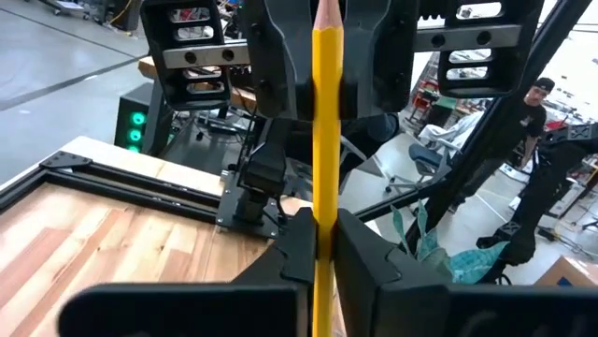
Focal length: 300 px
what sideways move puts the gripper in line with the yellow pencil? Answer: left: 0.3 cm
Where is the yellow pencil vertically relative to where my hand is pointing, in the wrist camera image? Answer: up: 1.8 cm
